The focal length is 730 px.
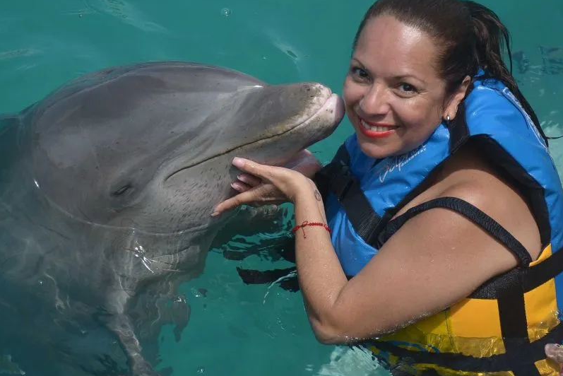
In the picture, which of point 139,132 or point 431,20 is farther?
point 139,132

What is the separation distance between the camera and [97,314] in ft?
16.2

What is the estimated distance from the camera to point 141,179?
4.63 metres

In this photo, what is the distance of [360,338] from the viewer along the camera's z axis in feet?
13.4

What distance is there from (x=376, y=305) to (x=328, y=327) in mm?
360

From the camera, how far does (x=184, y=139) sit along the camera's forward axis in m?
4.57

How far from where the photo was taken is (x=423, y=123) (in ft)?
13.4

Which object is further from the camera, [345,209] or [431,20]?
[345,209]

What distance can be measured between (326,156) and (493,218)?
4048 millimetres

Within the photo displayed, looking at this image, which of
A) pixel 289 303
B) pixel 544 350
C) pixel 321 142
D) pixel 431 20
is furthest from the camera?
pixel 321 142

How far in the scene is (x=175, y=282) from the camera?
17.2ft

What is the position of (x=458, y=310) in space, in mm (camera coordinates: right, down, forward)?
(987, 683, 4108)

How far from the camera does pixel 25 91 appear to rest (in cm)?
760

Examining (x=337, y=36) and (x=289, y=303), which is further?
(x=337, y=36)

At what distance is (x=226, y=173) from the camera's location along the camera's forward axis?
468cm

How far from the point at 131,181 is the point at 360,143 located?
148 cm

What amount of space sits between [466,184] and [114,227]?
2293mm

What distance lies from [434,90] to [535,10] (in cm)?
665

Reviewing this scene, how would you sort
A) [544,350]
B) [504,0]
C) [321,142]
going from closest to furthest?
[544,350]
[321,142]
[504,0]

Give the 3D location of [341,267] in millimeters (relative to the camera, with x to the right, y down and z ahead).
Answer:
(357, 473, 4364)

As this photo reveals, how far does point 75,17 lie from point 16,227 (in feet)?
14.1

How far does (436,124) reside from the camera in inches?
166

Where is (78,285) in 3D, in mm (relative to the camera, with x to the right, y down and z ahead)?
(-1365, 659, 4882)
